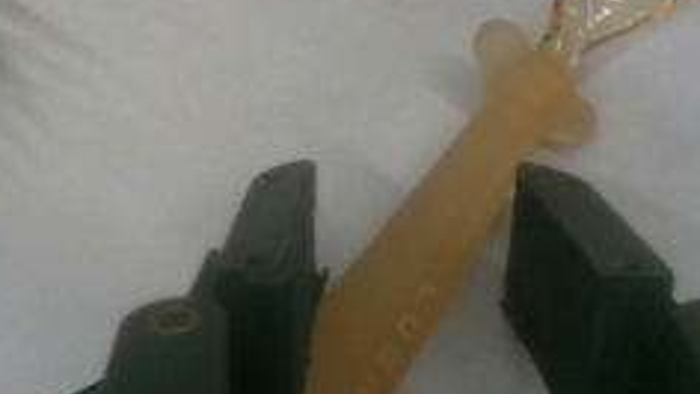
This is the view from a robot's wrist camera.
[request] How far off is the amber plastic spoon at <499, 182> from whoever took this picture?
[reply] approx. 9.8 centimeters
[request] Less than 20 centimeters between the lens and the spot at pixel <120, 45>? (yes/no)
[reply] yes
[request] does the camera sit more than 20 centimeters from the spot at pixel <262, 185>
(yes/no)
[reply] no
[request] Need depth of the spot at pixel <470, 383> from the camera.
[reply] approx. 10.8 centimeters
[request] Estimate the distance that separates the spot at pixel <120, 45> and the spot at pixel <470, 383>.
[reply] approx. 8.8 centimeters
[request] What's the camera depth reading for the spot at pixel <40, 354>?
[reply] approx. 11.2 centimeters
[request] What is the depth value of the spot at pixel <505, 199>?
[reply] approx. 10.1 centimeters
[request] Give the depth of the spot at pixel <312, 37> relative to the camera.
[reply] approx. 12.0 centimeters
